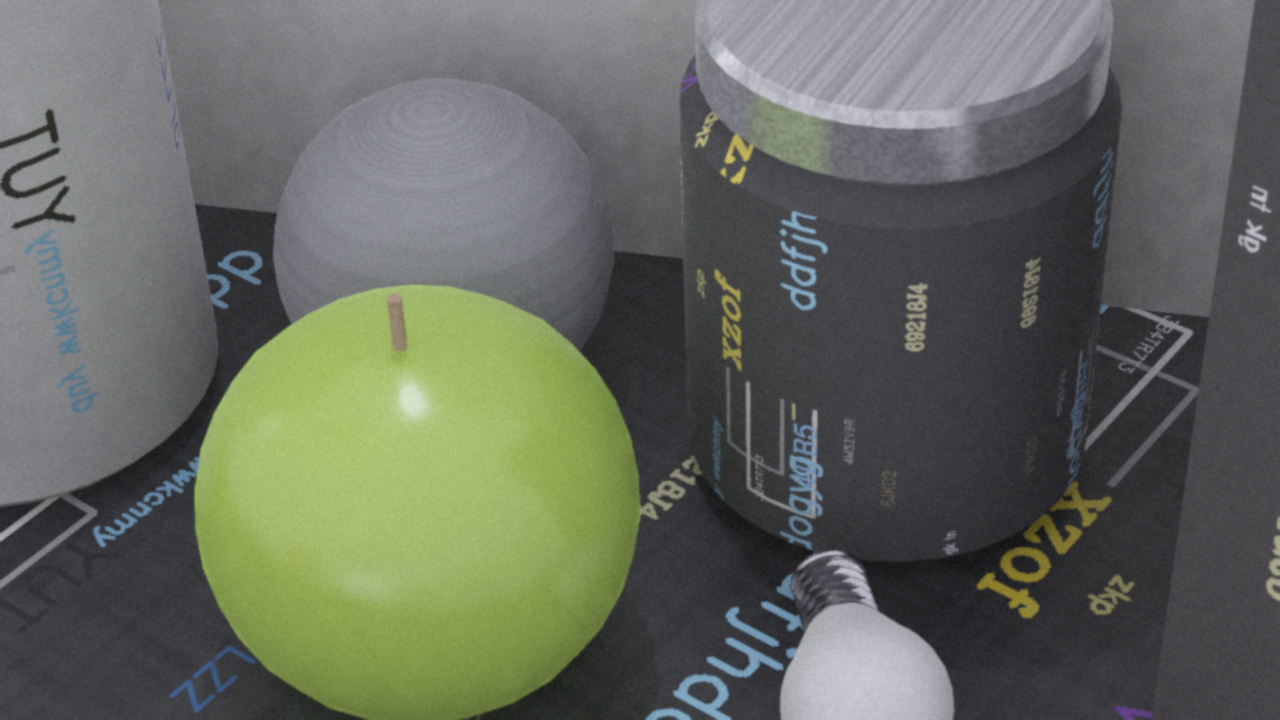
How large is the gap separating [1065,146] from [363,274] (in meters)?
0.13

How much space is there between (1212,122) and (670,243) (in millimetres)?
119

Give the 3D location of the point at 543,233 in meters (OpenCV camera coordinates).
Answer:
(-0.018, -0.024, 0.479)

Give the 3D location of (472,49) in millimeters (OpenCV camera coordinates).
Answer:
(-35, -64, 532)

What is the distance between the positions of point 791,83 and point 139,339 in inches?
5.64

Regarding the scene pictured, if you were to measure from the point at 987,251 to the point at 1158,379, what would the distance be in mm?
104

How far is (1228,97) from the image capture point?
0.50m

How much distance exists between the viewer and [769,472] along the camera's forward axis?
471 millimetres

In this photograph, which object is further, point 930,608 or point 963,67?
point 930,608

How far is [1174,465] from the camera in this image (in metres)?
0.50

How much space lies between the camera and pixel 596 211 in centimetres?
49.3

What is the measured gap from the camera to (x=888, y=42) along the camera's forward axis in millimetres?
431

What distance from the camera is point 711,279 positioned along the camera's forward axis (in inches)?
17.98

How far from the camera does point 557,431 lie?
0.42m

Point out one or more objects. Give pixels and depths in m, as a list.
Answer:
- bulb (857,652): 0.426 m

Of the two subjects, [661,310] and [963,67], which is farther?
[661,310]

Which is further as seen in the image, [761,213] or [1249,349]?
[761,213]

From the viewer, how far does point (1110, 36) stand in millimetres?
434
